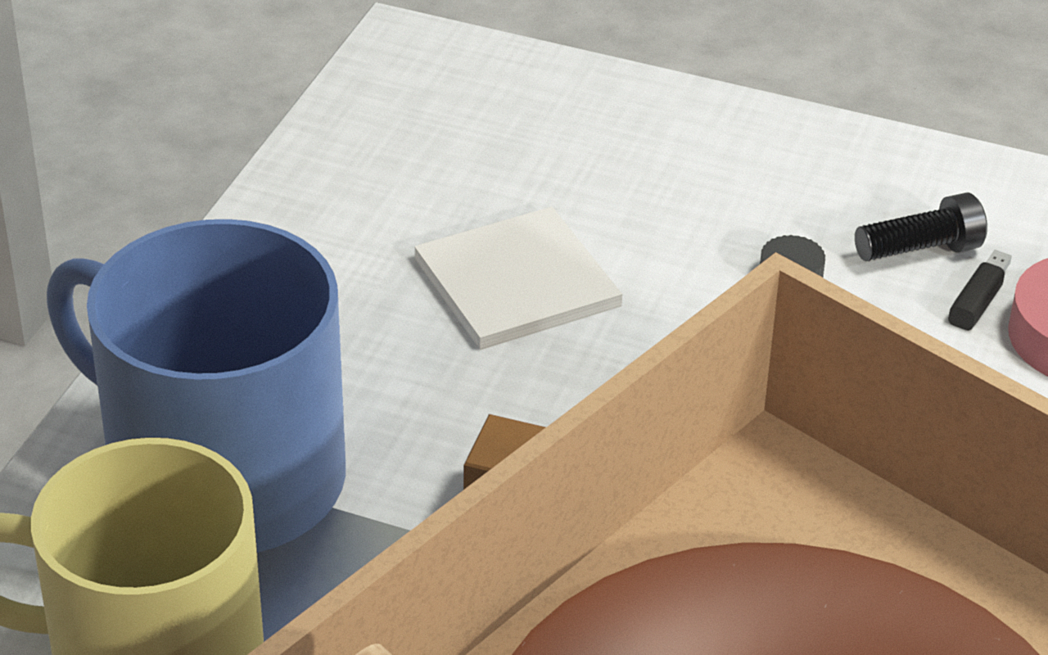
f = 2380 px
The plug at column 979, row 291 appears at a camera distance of 992mm.
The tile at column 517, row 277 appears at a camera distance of 1001mm.
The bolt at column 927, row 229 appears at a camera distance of 1014mm.
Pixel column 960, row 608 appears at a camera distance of 848mm.
